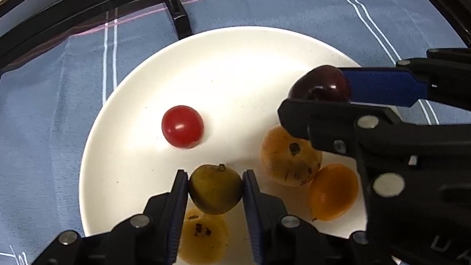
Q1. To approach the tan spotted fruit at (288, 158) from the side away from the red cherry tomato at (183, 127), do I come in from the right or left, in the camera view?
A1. right

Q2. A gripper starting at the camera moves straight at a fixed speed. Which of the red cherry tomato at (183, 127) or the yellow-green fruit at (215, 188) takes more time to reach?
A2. the red cherry tomato

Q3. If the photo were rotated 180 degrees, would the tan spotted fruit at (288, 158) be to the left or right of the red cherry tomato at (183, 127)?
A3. left

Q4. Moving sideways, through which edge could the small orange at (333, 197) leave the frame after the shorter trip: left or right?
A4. right

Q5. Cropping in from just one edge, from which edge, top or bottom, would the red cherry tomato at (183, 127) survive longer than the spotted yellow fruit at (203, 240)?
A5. bottom

